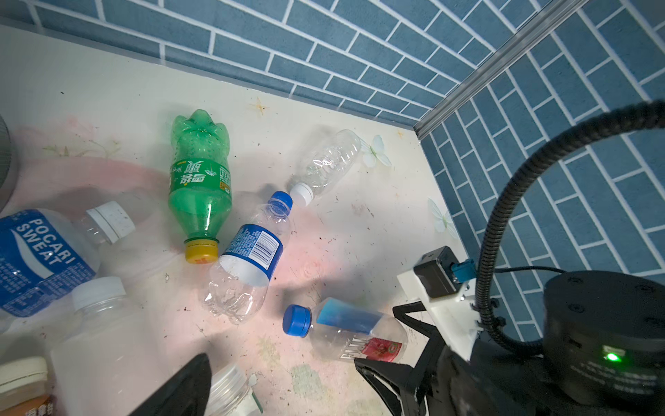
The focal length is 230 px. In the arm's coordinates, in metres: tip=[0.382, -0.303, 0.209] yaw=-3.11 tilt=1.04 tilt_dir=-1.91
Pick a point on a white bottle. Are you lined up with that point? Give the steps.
White bottle: pixel (241, 272)
Going straight down, the gripper lands at: (222, 358)
Gap right in the image ≈ -0.006 m (measured parallel to the ground, though from here the point appears right of the landing spot)
Gap up in the image ≈ 0.072 m
Image right, in the arm's axes = (cos(yaw), sin(yaw)) = (cos(-3.11), sin(-3.11)) = (-1.000, -0.032)
Image up, in the arm's axes = (-sin(yaw), cos(yaw)) = (0.032, -1.000)
Move = gap right * image right + gap up * image up = -0.006 * (-1.000, -0.032) + 0.072 * (0.032, -1.000) = (0.008, -0.072) m
New position = tip + move = (0.382, -0.303) + (0.008, -0.072) = (0.390, -0.375) m
Length of the move = sqrt(0.008^2 + (-0.072)^2) = 0.072 m
Lined up (within 0.02 m)? 0.072 >= 0.02, so no
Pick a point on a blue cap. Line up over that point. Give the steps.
Blue cap: pixel (296, 321)
Going straight down, the gripper lands at: (222, 358)
Gap right in the image ≈ 0.060 m
Gap up in the image ≈ 0.032 m
Image right, in the arm's axes = (cos(yaw), sin(yaw)) = (cos(-3.11), sin(-3.11)) = (-1.000, -0.032)
Image up, in the arm's axes = (-sin(yaw), cos(yaw)) = (0.032, -1.000)
Move = gap right * image right + gap up * image up = 0.060 * (-1.000, -0.032) + 0.032 * (0.032, -1.000) = (-0.059, -0.034) m
New position = tip + move = (0.382, -0.303) + (-0.059, -0.034) = (0.323, -0.337) m
Length of the move = sqrt((-0.059)^2 + (-0.034)^2) = 0.068 m
Already lined up (within 0.02 m)? 0.068 >= 0.02, so no
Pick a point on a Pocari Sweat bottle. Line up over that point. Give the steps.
Pocari Sweat bottle: pixel (49, 256)
Going straight down, the gripper lands at: (222, 358)
Gap right in the image ≈ -0.138 m
Gap up in the image ≈ 0.062 m
Image right, in the arm's axes = (cos(yaw), sin(yaw)) = (cos(-3.11), sin(-3.11)) = (-1.000, -0.032)
Image up, in the arm's axes = (-sin(yaw), cos(yaw)) = (0.032, -1.000)
Move = gap right * image right + gap up * image up = -0.138 * (-1.000, -0.032) + 0.062 * (0.032, -1.000) = (0.140, -0.058) m
New position = tip + move = (0.382, -0.303) + (0.140, -0.058) = (0.522, -0.361) m
Length of the move = sqrt(0.140^2 + (-0.058)^2) = 0.152 m
Already lined up (within 0.02 m)? 0.152 >= 0.02, so no
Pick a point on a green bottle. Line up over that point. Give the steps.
Green bottle: pixel (199, 197)
Going straight down, the gripper lands at: (222, 358)
Gap right in the image ≈ -0.058 m
Gap up in the image ≈ 0.136 m
Image right, in the arm's axes = (cos(yaw), sin(yaw)) = (cos(-3.11), sin(-3.11)) = (-1.000, -0.032)
Image up, in the arm's axes = (-sin(yaw), cos(yaw)) = (0.032, -1.000)
Move = gap right * image right + gap up * image up = -0.058 * (-1.000, -0.032) + 0.136 * (0.032, -1.000) = (0.062, -0.134) m
New position = tip + move = (0.382, -0.303) + (0.062, -0.134) = (0.444, -0.437) m
Length of the move = sqrt(0.062^2 + (-0.134)^2) = 0.148 m
Already lined up (within 0.02 m)? 0.148 >= 0.02, so no
